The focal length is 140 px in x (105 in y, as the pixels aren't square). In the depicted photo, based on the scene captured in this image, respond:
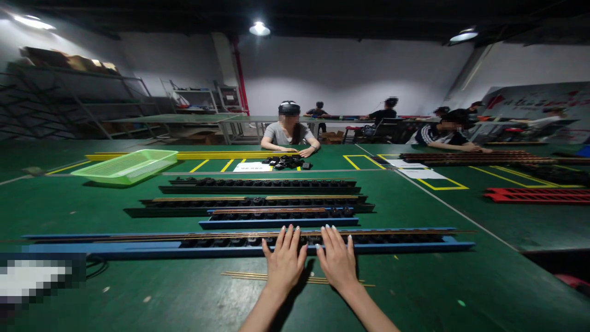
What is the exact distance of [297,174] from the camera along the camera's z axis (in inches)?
32.72

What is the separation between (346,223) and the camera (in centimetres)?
48.2

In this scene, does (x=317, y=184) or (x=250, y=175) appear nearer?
(x=317, y=184)

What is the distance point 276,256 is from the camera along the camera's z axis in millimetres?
339

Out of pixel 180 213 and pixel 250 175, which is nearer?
pixel 180 213

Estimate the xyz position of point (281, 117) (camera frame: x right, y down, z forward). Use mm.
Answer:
(-155, -586, 1336)

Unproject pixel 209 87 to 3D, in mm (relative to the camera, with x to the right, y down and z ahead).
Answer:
(-3238, -3751, 5238)

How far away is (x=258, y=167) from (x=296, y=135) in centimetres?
68.4

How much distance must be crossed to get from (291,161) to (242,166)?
318 millimetres

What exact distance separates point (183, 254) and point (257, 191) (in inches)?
12.81

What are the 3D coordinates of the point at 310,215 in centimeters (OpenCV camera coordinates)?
(4.1, 22.6, 48.6)

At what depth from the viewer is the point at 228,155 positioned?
3.500 feet

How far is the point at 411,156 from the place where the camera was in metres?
1.129

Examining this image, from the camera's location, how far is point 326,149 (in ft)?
4.200

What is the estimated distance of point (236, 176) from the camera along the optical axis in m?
0.794

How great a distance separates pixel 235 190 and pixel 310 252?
429 millimetres

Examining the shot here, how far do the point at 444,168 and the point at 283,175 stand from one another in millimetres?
1096

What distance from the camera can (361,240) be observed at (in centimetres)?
39.7

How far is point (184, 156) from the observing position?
100.1 centimetres

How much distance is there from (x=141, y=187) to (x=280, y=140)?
1.057 m
